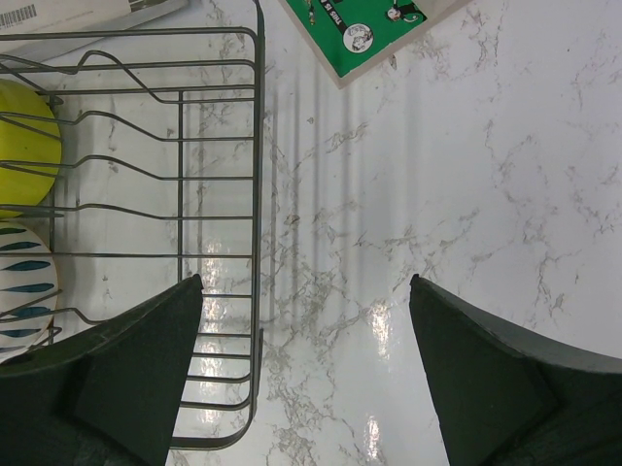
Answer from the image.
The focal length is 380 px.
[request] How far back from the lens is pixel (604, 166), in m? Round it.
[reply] 0.29 meters
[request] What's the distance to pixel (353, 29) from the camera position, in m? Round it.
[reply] 0.29 meters
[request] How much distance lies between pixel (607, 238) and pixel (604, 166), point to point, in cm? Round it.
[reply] 6 centimeters
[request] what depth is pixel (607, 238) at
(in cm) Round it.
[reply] 29 centimeters
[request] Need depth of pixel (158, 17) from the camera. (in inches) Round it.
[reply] 13 inches
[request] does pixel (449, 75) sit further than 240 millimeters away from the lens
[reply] yes
